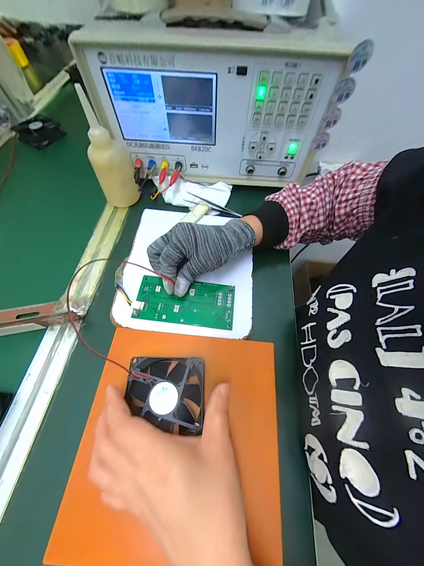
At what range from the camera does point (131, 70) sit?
0.28 m

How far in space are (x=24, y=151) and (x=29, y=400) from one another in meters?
0.54

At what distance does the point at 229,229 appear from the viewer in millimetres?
273

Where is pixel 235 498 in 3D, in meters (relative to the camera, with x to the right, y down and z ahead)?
(0.018, 0.159, 0.152)

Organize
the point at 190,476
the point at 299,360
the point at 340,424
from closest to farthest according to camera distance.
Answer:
the point at 190,476 < the point at 340,424 < the point at 299,360

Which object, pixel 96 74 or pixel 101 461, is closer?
pixel 101 461

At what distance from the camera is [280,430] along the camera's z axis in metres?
0.23

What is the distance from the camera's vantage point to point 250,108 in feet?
1.06

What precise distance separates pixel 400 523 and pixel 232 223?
298 mm

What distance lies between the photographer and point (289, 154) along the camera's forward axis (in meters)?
0.35

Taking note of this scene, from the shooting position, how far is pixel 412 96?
396 mm

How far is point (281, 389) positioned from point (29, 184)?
0.63 meters

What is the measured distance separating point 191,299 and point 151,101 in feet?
0.98

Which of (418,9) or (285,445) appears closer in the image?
(285,445)

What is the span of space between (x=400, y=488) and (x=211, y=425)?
5.18 inches

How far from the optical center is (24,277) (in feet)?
1.51

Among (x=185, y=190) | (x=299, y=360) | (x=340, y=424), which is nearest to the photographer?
(x=340, y=424)

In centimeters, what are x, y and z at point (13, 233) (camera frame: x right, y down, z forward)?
(-42.2, -10.5, 43.7)

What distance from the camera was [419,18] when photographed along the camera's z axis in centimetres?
28.2

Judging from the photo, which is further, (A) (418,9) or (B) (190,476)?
(A) (418,9)

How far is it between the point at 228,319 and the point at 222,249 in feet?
0.31

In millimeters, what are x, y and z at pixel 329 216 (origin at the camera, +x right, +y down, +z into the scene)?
(183, -103, 321)

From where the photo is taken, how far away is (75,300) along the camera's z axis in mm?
300
